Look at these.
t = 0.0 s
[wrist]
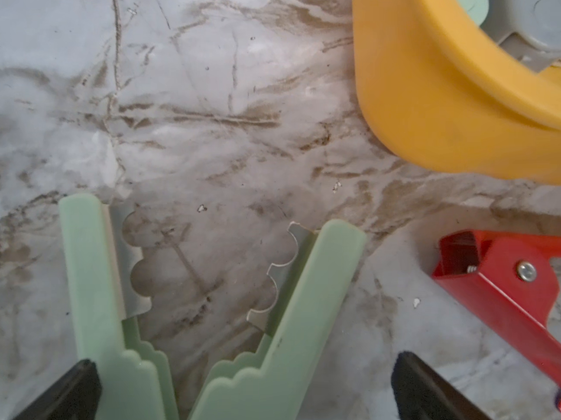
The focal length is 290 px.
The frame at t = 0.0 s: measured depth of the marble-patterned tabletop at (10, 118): 12.2 cm.
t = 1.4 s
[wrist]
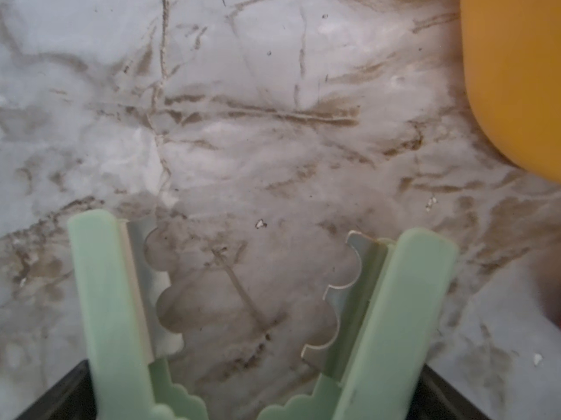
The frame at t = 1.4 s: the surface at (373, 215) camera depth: 11.6 cm.
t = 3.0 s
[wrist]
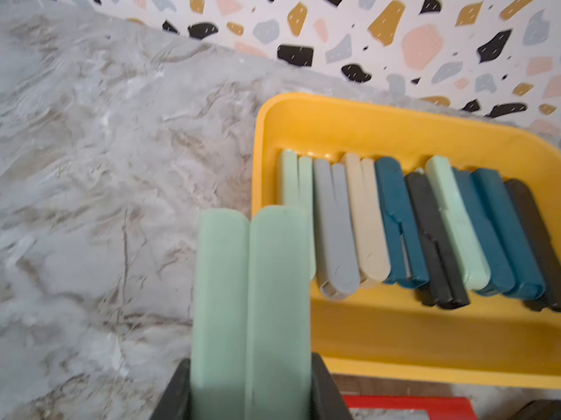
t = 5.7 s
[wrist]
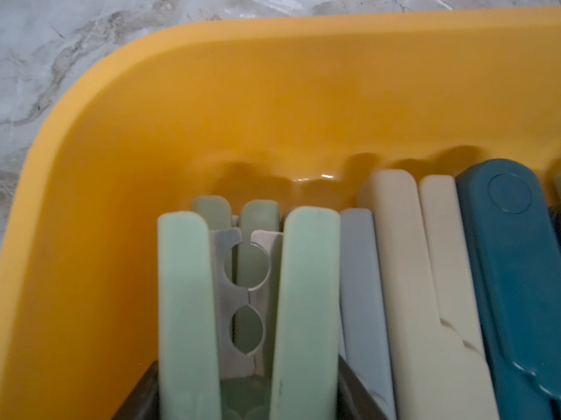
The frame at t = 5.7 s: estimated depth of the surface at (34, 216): 6.4 cm.
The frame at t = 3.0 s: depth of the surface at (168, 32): 41.5 cm.
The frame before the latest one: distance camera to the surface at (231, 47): 45.1 cm.
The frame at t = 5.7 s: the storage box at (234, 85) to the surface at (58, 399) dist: 10.0 cm.
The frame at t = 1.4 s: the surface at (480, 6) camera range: 10.5 cm.
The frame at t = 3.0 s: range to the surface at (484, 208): 36.5 cm.
